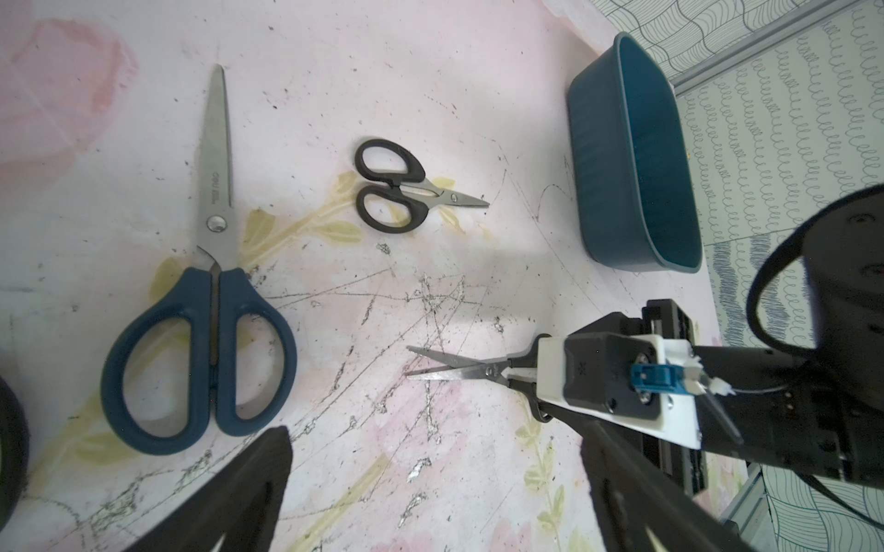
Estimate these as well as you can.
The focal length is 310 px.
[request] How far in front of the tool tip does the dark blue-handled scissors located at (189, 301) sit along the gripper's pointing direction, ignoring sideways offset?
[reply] 49 mm.
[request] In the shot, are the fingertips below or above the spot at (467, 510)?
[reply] Above.
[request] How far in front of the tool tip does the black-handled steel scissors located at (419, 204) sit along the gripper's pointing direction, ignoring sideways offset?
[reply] 149 mm.
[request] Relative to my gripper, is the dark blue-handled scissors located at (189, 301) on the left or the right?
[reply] Left.
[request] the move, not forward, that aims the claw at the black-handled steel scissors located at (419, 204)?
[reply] Left: 12 mm, up: 28 mm.
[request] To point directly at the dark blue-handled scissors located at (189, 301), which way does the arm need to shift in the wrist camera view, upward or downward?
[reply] Up.
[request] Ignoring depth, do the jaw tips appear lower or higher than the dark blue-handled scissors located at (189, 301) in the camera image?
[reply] Lower.
